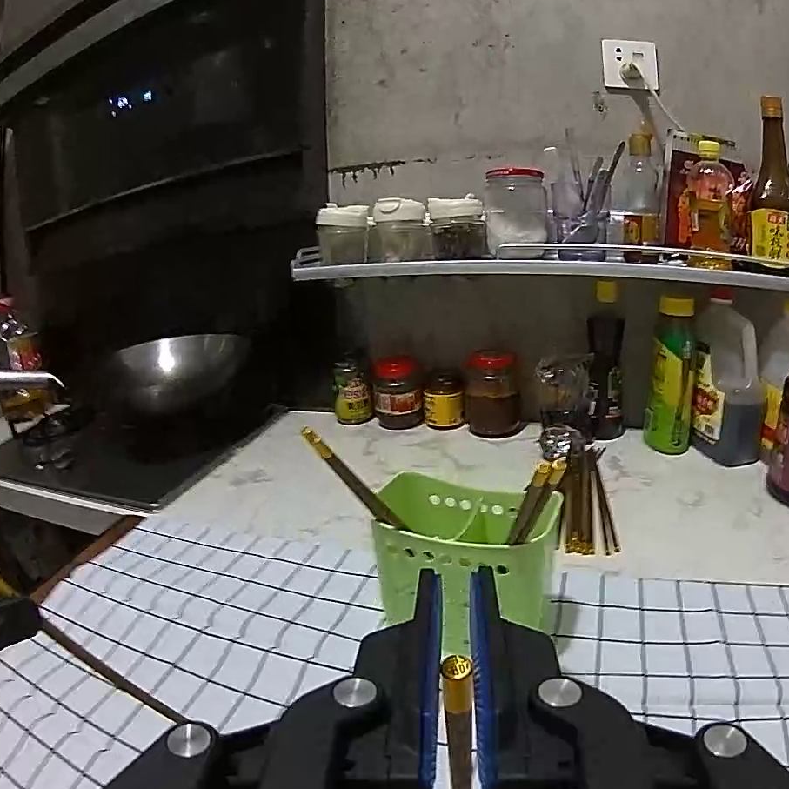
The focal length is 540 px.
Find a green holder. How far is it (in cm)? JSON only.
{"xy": [458, 550], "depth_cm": 38.1}
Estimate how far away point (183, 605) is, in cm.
48.5
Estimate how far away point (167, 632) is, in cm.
44.7
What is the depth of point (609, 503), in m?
0.67
